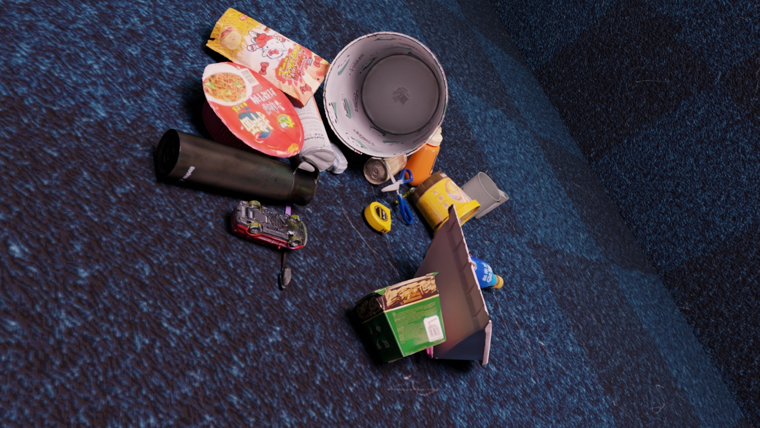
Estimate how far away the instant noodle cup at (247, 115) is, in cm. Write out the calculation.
Opposite edges: (203, 119), (300, 119)
Actual size parallel to the image plane ≈ 15.9 cm
Size in the image = 300 − 203 = 97 px
Focal length ≈ 540 px
Distance = focal length × actual size ÷ size in the image = 540 × 15.9 ÷ 97 = 88.5 cm
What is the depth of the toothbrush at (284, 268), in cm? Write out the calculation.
Opposite edges: (285, 206), (285, 288)
Actual size parallel to the image plane ≈ 12.7 cm
Size in the image = 288 − 206 = 82 px
Distance = focal length × actual size ÷ size in the image = 540 × 12.7 ÷ 82 = 83.6 cm
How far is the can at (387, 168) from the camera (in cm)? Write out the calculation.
Opposite edges: (363, 169), (405, 166)
Actual size parallel to the image plane ≈ 9.0 cm
Size in the image = √((405 − 363)² + (169 − 166)²) = 42 px
Distance = focal length × actual size ÷ size in the image = 540 × 9.0 ÷ 42 = 115.7 cm
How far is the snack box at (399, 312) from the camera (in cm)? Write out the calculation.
Opposite edges: (353, 310), (435, 279)
Actual size parallel to the image plane ≈ 13.4 cm
Size in the image = √((435 − 353)² + (310 − 279)²) = 88 px
Distance = focal length × actual size ÷ size in the image = 540 × 13.4 ÷ 88 = 82.2 cm
